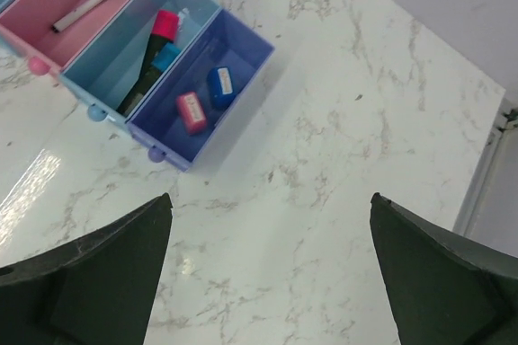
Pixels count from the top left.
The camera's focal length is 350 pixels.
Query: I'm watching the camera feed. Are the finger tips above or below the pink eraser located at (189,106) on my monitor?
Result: below
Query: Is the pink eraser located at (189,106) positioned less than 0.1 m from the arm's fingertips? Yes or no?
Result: no
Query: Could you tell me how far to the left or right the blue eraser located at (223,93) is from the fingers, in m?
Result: 0.053 m left
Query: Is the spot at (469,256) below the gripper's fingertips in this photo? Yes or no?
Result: yes
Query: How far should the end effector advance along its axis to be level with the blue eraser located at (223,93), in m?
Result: 0.226 m
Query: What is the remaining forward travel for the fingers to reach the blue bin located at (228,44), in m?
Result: 0.312 m
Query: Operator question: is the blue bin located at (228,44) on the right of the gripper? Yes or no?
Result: no
